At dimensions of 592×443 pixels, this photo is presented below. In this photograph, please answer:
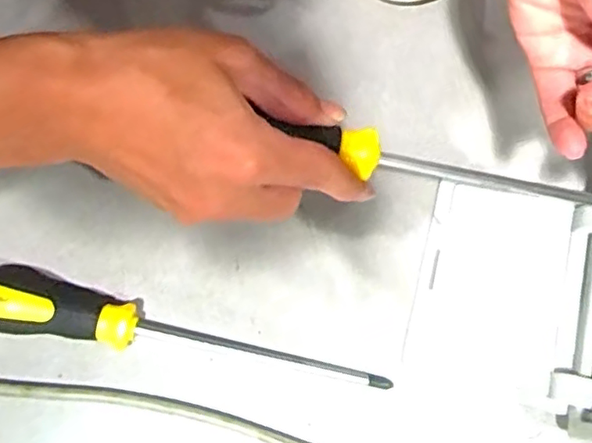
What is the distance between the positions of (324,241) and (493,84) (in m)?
0.156

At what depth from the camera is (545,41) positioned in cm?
28.3

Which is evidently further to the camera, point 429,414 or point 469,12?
point 469,12

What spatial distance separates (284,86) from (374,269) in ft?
0.509

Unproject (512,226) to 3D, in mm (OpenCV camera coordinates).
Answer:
(131, 3, 382)

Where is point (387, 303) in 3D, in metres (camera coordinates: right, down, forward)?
(0.054, 0.048, 0.372)

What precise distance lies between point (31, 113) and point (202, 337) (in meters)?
0.178

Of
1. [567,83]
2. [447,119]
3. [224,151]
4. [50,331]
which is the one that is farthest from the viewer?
[447,119]

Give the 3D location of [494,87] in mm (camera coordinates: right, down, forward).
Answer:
(131, -89, 411)

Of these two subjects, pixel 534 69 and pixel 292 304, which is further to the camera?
pixel 292 304

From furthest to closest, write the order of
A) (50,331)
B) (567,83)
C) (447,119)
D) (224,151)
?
(447,119), (50,331), (567,83), (224,151)

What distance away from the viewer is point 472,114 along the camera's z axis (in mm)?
406

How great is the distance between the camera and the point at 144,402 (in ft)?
1.125

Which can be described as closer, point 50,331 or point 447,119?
point 50,331

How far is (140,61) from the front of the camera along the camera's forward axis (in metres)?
0.225

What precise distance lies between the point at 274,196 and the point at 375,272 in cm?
12.8

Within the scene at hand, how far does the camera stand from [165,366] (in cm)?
35.1

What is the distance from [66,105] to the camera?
8.76 inches

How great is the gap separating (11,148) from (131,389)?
0.171m

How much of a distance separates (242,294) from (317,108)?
0.462ft

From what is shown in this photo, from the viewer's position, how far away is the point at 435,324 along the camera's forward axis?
0.370 meters

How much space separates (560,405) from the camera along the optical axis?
1.149 ft

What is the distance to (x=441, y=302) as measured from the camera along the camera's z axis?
37.3 cm
